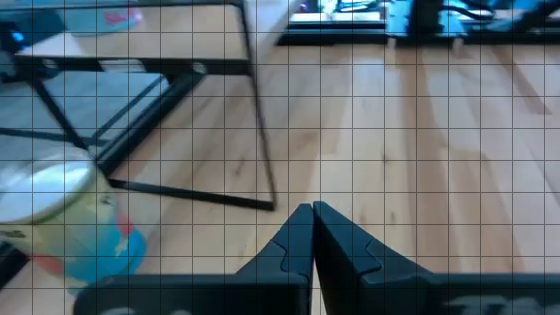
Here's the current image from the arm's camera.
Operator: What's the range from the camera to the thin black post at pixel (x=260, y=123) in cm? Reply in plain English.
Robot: I'd estimate 22.3cm.
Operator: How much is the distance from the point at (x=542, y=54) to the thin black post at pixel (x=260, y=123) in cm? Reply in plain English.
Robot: Around 50.2cm.
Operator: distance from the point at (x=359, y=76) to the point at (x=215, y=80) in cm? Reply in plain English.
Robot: 23.1cm or so.
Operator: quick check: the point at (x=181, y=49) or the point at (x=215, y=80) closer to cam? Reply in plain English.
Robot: That would be the point at (x=181, y=49).
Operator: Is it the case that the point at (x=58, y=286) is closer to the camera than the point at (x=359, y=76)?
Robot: yes
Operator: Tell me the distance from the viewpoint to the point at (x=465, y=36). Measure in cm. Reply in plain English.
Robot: About 49.7cm.
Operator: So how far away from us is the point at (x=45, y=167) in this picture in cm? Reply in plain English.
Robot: Roughly 20.9cm.
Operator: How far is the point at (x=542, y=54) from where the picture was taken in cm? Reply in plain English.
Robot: About 45.8cm.
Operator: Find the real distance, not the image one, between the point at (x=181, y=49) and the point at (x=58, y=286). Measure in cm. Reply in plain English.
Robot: Around 21.6cm, point to point.
